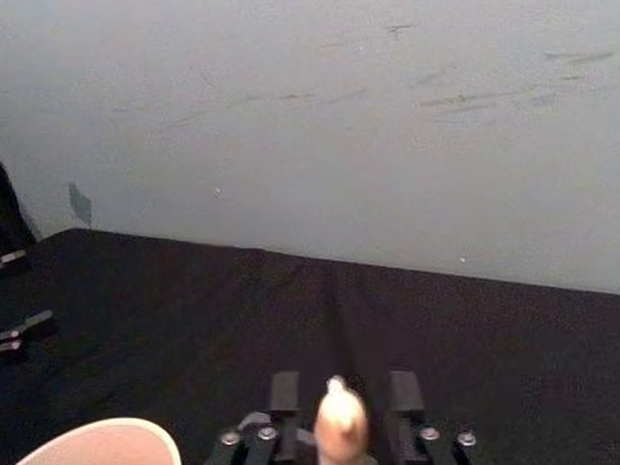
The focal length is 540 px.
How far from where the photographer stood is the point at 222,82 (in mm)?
528

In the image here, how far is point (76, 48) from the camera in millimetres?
637

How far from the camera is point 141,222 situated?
76.7 cm

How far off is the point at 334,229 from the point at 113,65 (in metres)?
0.318

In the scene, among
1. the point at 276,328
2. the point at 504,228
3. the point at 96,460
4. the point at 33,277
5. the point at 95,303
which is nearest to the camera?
the point at 96,460

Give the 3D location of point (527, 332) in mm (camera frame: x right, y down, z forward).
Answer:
(159, 73, 392)

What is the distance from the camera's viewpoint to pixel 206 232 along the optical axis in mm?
688

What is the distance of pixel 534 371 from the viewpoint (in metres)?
0.361

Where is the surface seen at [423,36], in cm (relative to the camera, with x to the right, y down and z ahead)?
(8.2, -14.3, 38.8)

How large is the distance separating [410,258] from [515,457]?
22.7cm

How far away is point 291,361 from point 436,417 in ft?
0.431

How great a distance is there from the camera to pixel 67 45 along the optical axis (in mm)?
642

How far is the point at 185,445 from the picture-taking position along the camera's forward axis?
395mm

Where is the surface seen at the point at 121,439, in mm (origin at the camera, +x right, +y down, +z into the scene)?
(-113, 125, 328)

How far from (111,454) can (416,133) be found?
316 millimetres

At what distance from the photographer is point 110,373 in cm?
50.2

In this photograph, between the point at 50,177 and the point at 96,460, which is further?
the point at 50,177

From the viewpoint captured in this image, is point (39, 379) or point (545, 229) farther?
point (39, 379)

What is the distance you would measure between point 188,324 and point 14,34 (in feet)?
1.519

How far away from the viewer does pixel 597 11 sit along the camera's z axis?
31.7 centimetres

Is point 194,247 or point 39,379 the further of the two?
point 194,247

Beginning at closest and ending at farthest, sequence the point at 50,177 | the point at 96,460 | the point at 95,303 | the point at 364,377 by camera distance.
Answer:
1. the point at 96,460
2. the point at 364,377
3. the point at 95,303
4. the point at 50,177

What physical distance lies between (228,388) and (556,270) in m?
0.279
